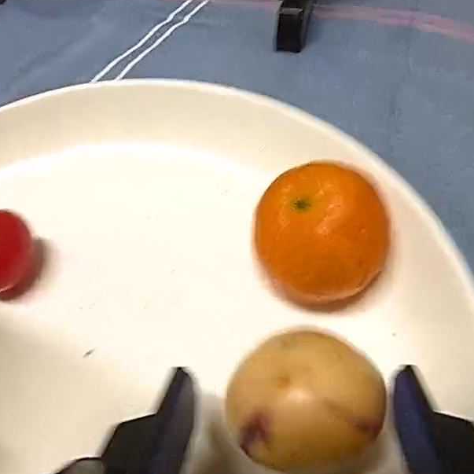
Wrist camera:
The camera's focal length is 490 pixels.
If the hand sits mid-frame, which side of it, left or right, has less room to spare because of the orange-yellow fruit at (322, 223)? right
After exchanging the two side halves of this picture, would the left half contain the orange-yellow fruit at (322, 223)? yes
